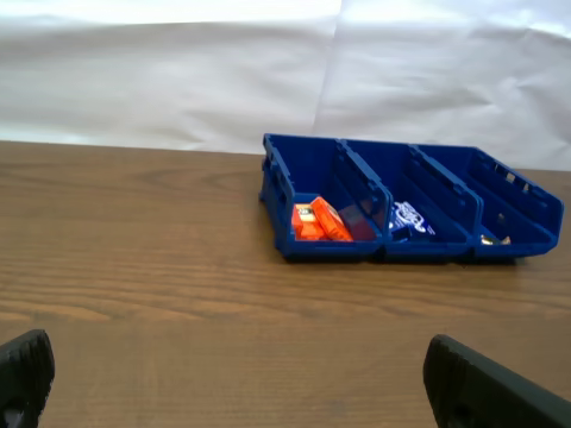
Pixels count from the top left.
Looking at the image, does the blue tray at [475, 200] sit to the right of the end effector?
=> yes
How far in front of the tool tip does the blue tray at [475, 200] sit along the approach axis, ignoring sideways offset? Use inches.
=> approx. 11.7 in
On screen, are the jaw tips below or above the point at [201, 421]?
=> above
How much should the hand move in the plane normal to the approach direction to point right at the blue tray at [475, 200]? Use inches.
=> right: 9.0 in and down: 3.4 in
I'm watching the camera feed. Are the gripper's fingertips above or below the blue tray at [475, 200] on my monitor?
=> below
